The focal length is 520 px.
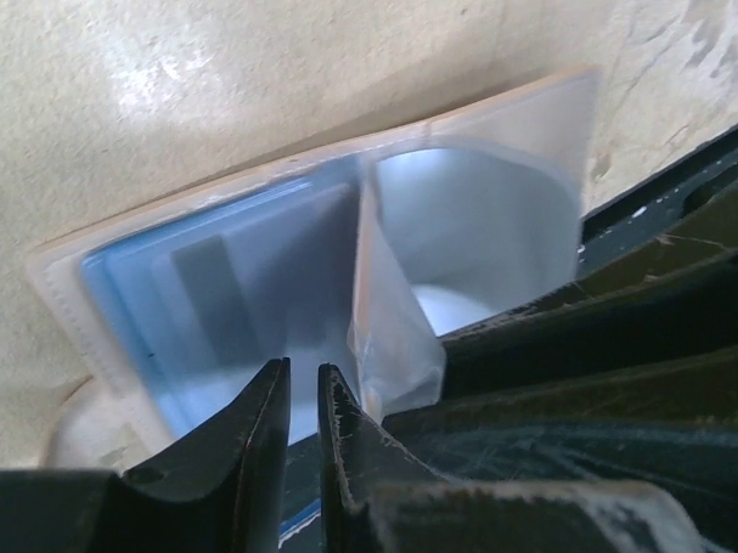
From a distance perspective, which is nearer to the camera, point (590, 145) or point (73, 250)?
point (73, 250)

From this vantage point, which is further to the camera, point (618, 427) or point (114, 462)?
point (114, 462)

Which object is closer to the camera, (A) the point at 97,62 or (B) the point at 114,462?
(A) the point at 97,62

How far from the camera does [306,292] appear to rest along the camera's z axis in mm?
155

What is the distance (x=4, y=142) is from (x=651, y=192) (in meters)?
0.278

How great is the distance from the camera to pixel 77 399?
0.134 metres

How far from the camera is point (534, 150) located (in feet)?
0.629

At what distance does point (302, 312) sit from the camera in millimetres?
158

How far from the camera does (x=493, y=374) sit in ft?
0.418

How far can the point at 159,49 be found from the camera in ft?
0.340

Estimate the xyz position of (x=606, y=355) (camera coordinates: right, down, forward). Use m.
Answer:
(0.053, 0.018, 0.121)

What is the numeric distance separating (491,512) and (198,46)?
108mm

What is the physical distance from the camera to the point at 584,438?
0.342 ft

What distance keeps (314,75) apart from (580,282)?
3.17 inches

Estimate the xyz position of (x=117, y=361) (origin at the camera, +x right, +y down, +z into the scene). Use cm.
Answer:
(-6.7, 2.3, 13.4)

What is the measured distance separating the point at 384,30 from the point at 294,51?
2.6 cm

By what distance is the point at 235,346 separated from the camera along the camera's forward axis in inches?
5.90

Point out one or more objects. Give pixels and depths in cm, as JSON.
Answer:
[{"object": "grey card", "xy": [221, 293], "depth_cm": 13.9}]
